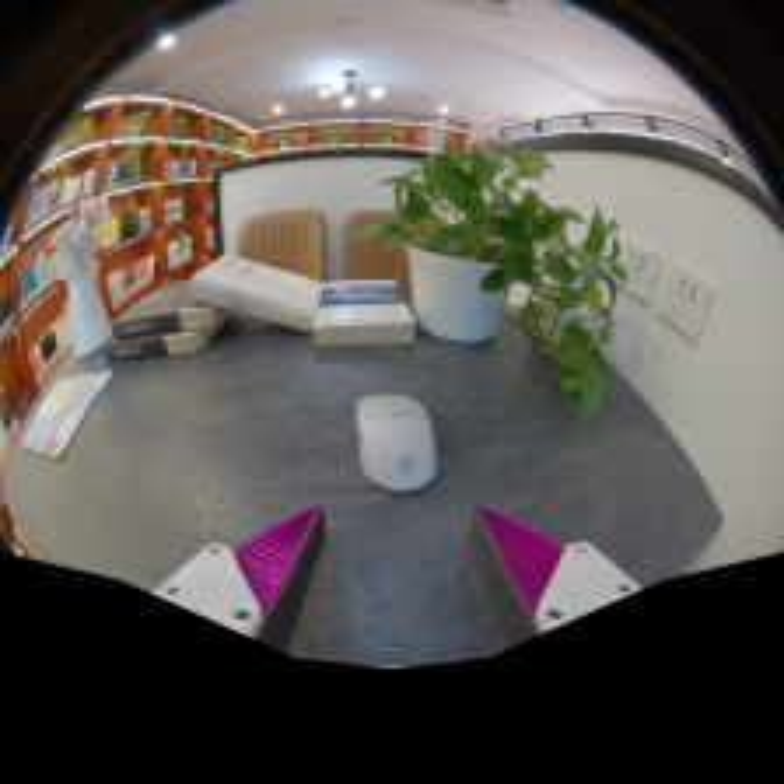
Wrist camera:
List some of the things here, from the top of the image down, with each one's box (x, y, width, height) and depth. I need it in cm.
1. potted green plant: [318, 126, 28, 24], 318.0 cm
2. potted green plant: [378, 126, 21, 21], 326.9 cm
3. potted green plant: [354, 147, 272, 280], 30.3 cm
4. brown chair: [234, 210, 92, 70], 114.6 cm
5. brown chair: [343, 210, 70, 88], 98.0 cm
6. white vase: [406, 245, 98, 98], 40.1 cm
7. book: [189, 256, 133, 76], 39.4 cm
8. book: [315, 280, 101, 66], 43.4 cm
9. book: [112, 280, 116, 60], 37.4 cm
10. book: [105, 312, 126, 48], 37.9 cm
11. white computer mouse: [357, 396, 81, 98], 23.3 cm

